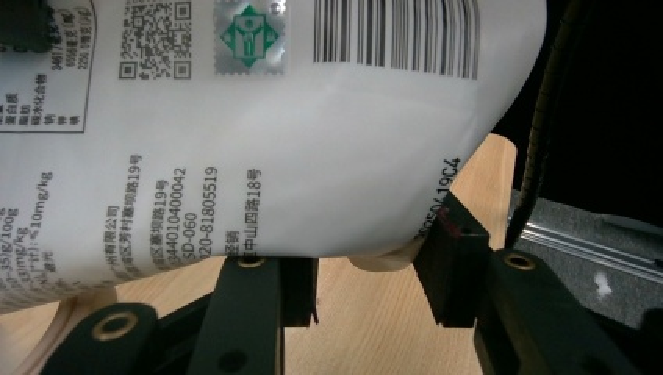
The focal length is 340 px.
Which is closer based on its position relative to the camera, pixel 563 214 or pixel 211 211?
pixel 211 211

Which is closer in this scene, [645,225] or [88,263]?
[88,263]

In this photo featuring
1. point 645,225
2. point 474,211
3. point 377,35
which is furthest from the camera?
point 645,225

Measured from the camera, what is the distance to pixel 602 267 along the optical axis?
100.2 cm

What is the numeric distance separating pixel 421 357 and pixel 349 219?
0.143m

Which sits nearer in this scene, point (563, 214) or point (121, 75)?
point (121, 75)

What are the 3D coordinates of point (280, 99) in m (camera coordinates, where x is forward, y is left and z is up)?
(0.062, 0.009, 0.016)

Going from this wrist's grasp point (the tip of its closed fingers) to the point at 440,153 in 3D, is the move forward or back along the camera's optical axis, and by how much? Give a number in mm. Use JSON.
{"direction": "back", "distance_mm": 47}

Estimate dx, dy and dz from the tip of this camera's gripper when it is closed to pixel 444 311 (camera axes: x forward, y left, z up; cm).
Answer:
(-3.8, -1.6, -2.0)

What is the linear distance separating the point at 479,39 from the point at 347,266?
7.09 inches

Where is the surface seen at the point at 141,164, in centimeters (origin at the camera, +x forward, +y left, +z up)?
(6.2, 3.5, 0.4)

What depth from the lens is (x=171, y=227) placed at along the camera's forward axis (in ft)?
0.204

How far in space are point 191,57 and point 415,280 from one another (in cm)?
19.0

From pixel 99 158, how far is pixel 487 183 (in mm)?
291

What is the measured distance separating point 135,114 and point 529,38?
7.5cm

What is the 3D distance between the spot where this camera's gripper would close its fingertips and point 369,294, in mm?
111

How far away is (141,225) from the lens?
6.2 centimetres

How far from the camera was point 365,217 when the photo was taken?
0.068 m

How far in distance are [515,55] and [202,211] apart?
0.065 meters

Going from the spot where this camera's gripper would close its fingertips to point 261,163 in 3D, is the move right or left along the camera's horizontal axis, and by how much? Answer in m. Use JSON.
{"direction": "left", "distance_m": 0.023}

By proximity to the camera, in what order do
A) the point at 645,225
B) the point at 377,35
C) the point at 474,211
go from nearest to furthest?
the point at 377,35
the point at 474,211
the point at 645,225

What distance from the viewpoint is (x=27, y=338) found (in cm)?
18.3

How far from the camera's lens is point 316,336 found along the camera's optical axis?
185 millimetres

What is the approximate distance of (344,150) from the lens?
6.3 cm

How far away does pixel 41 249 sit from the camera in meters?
0.060

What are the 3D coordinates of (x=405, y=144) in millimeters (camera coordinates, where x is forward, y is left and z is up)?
(65, -14, 8)

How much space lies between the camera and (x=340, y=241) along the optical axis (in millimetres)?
70
